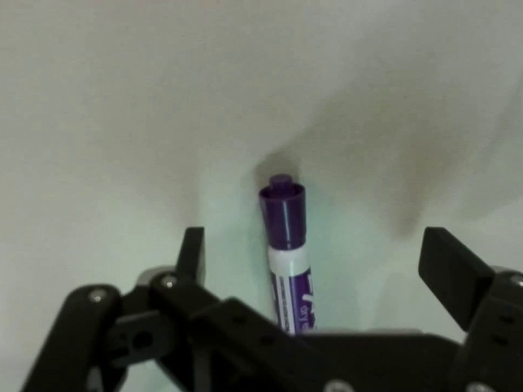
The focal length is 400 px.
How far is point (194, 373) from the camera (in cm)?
9.9
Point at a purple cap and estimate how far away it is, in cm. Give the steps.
Position in the image: (283, 196)
Edge pixels: (281, 174), (283, 249)
Apparent span = √((283 - 281)² + (249 - 174)²) = 75 px
Actual span ≈ 3.0 cm
Distance from the camera = focal length · actual span / apparent span = 400 · 3.0 / 75 = 16.0 cm
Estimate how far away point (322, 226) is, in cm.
17.7
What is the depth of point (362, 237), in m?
0.180
